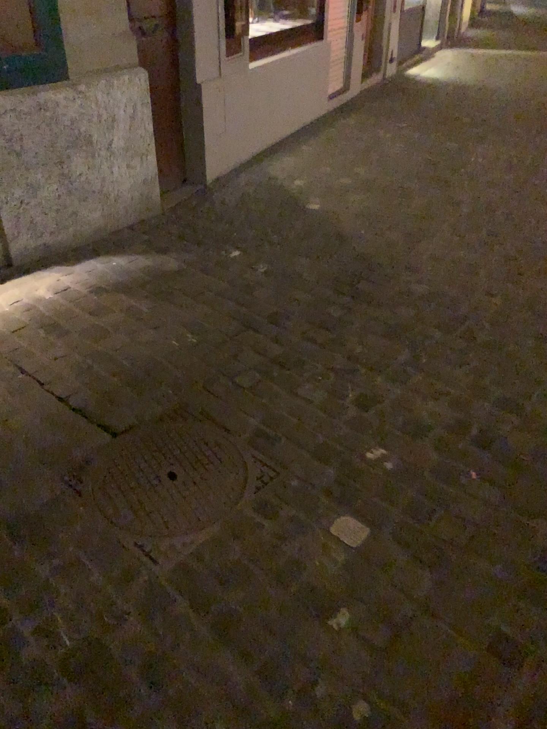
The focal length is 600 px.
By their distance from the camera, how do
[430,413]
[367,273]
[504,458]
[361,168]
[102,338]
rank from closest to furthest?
[504,458] → [430,413] → [102,338] → [367,273] → [361,168]

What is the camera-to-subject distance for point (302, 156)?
4824mm

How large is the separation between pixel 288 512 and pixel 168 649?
51 cm

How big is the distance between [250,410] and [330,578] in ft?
2.37

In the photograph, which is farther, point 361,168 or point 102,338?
point 361,168

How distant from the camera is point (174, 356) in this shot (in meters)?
2.38

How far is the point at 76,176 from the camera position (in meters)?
3.07

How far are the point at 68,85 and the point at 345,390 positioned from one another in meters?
1.99

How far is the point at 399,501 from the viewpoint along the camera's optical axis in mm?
1788

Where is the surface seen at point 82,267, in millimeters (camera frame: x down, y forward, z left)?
(-446, 3029, 950)

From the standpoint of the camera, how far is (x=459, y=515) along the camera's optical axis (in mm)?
1746

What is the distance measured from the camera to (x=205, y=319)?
2.64 m

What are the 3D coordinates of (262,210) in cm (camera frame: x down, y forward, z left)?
(-91, 377, 6)

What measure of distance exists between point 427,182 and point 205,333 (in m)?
2.66

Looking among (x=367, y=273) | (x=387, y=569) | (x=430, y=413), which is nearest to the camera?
(x=387, y=569)

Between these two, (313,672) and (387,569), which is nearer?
(313,672)

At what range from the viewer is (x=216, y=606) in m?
1.47

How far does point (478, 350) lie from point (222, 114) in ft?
8.63

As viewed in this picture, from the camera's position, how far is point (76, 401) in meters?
2.11

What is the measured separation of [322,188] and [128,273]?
5.88ft

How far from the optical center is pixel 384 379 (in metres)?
2.31

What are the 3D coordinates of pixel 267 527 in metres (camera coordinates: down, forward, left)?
(0.48, 1.69, 0.01)

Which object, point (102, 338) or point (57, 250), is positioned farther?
point (57, 250)
